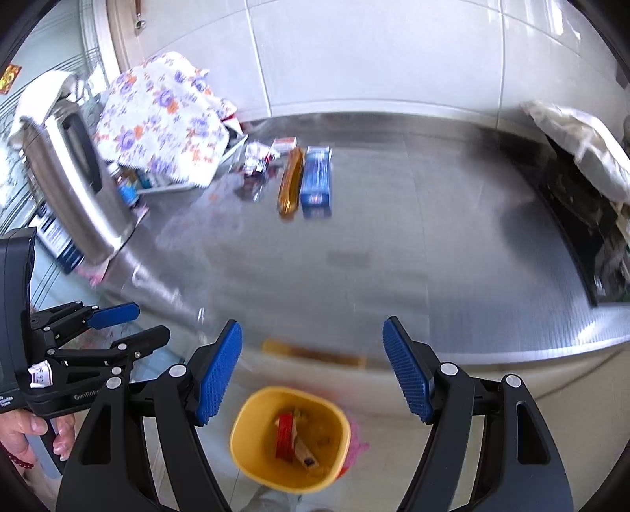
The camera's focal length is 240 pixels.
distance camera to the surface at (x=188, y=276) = 27.4 centimetres
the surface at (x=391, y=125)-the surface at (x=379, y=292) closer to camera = The surface at (x=379, y=292)
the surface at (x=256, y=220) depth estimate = 32.8 centimetres
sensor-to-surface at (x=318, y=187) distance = 31.4 centimetres
